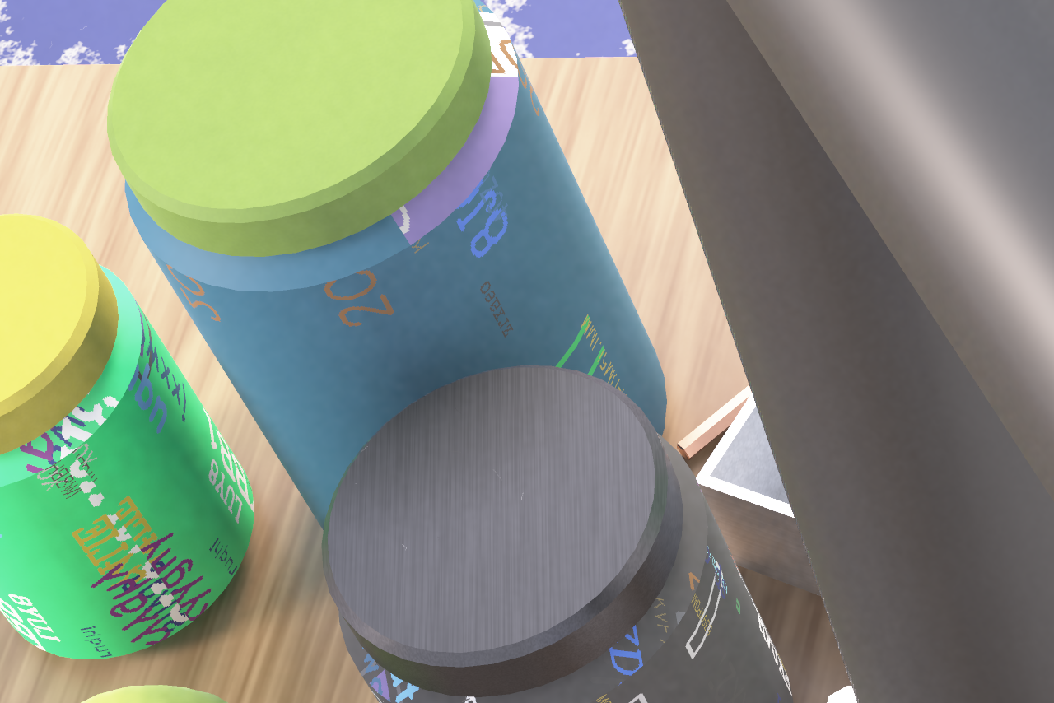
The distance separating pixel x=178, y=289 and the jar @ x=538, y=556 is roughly 10.8 centimetres.
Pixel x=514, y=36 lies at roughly 199.5 centimetres from the camera.
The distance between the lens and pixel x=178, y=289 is 73.9 centimetres.
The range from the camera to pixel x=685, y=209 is 85.5 centimetres.
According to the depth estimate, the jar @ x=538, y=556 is 68.2 centimetres from the camera.
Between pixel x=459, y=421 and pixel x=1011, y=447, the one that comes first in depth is pixel x=1011, y=447.
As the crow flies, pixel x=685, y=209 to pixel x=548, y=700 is 20.4 centimetres.
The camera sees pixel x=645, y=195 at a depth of 86.2 centimetres.
